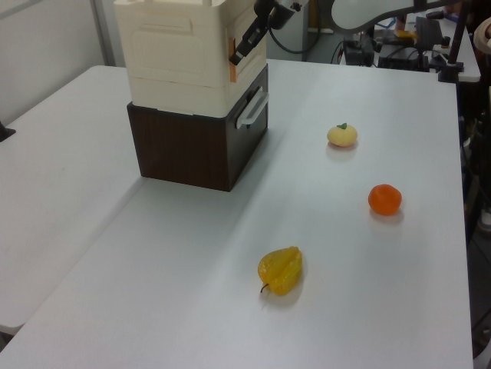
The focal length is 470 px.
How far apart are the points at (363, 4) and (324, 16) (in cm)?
7.2
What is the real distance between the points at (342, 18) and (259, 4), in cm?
20.0
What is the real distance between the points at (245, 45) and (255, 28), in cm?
3.9
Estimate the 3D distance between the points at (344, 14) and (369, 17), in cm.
4.3
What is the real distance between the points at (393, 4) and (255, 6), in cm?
27.8
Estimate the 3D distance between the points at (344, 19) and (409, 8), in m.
0.108
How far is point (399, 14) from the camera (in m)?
0.800
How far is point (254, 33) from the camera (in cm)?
94.6
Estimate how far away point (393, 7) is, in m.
0.790
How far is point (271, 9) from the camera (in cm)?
91.5
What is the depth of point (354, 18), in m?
0.798
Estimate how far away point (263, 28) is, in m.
0.943
